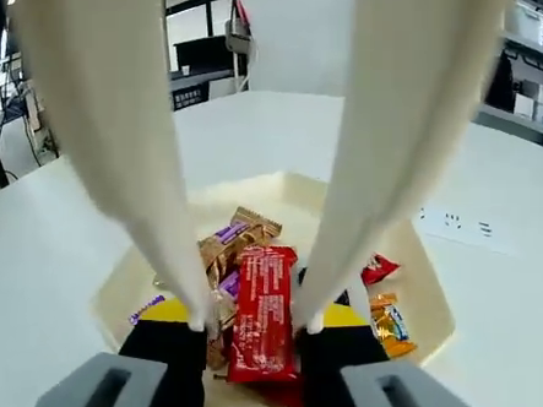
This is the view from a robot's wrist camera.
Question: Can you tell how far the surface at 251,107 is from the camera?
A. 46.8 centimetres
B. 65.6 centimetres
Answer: B

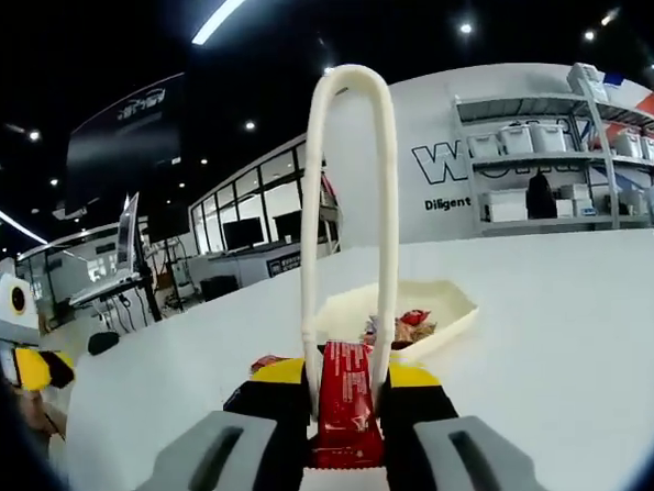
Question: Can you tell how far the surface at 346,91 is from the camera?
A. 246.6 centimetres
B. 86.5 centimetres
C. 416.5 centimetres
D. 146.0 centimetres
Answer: A

